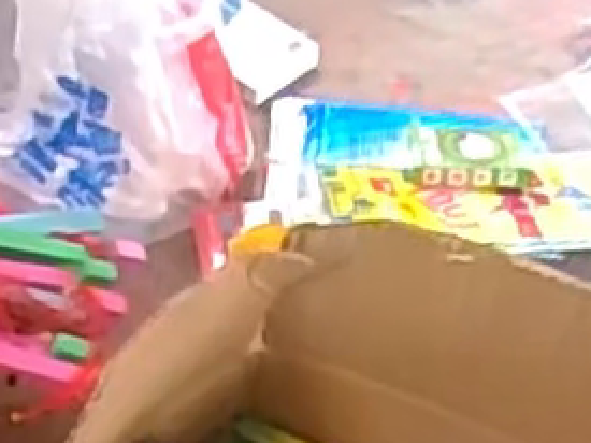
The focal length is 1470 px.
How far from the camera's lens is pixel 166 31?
1048 mm

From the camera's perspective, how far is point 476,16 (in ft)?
4.386

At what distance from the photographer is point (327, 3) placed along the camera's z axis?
1.329 metres

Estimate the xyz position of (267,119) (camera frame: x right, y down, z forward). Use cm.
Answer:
(-2.3, -8.3, 119.9)

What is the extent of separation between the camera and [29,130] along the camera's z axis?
100.3 centimetres

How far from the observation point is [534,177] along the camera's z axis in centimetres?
115.9

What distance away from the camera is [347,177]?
1.135m

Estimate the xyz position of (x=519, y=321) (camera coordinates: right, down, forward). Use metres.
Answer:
(0.114, 0.051, 0.762)

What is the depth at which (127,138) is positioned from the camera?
1.051 m

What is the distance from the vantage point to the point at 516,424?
0.819m

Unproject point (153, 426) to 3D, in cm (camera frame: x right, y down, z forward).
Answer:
(-8.0, 11.6, 82.1)

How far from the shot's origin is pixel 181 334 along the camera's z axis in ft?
2.360

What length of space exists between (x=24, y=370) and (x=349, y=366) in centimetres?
19.5
